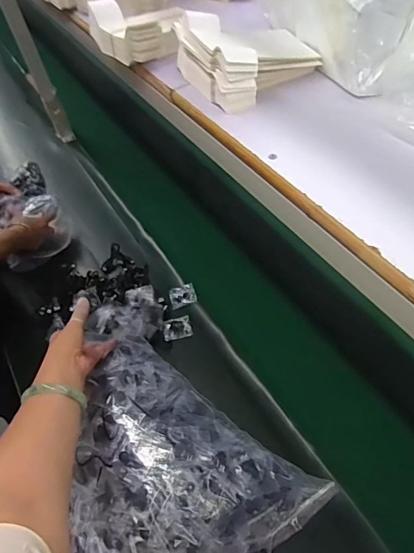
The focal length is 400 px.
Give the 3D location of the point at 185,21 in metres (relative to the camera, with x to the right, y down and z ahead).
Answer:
(-0.021, -0.277, 0.483)

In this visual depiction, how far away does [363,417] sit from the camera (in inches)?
24.98

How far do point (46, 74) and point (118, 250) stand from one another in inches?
25.19

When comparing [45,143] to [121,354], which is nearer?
[121,354]

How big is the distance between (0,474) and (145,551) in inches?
8.39

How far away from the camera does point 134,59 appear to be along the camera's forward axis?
1.741 feet

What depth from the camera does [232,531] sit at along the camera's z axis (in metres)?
0.478

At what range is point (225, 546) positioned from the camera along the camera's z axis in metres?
0.475

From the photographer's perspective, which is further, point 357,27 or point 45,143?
point 45,143

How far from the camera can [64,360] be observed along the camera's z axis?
0.516 m

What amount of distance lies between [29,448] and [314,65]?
496 mm

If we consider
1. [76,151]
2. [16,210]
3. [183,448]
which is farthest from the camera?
[76,151]

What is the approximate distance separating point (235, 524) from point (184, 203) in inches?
30.97

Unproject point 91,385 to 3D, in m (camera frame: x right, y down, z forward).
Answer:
(-0.167, 0.162, 0.592)

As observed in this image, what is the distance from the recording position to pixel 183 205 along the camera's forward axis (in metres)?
1.080

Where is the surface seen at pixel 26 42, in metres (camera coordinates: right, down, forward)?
(-0.480, -0.618, 1.209)

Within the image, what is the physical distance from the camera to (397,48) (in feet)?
1.316

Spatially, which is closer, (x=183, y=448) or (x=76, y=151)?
(x=183, y=448)

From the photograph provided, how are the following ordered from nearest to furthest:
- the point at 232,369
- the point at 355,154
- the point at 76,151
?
1. the point at 355,154
2. the point at 232,369
3. the point at 76,151

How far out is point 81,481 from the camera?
1.658 feet

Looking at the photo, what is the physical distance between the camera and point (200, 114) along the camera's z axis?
45.4 cm

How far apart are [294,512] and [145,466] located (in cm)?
20.9

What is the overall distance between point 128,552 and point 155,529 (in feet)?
0.131
